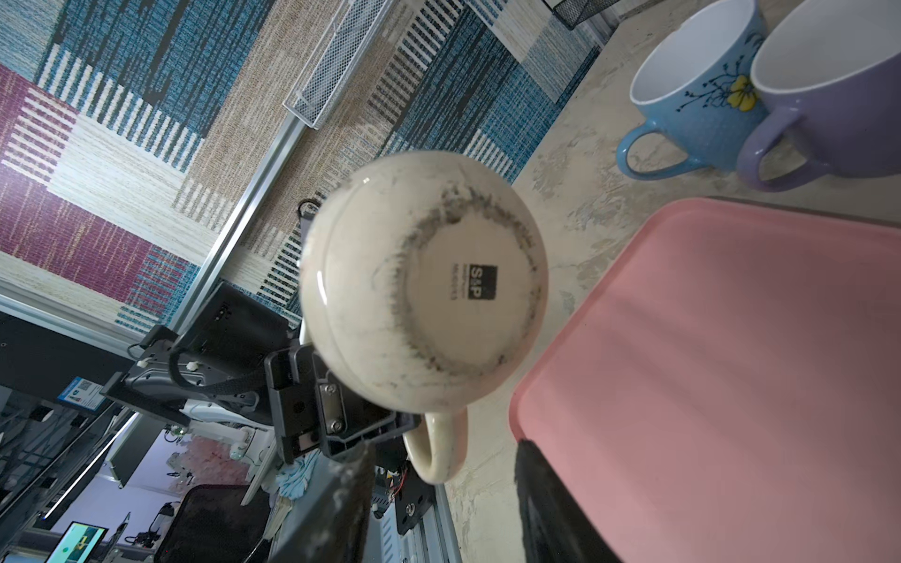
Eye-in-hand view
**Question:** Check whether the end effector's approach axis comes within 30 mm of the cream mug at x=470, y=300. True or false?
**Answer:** false

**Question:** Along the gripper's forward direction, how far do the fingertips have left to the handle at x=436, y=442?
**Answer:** 2.7 cm

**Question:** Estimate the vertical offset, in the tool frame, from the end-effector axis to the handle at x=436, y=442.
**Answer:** down 2.8 cm

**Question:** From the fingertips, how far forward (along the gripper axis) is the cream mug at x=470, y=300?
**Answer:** 1.9 cm

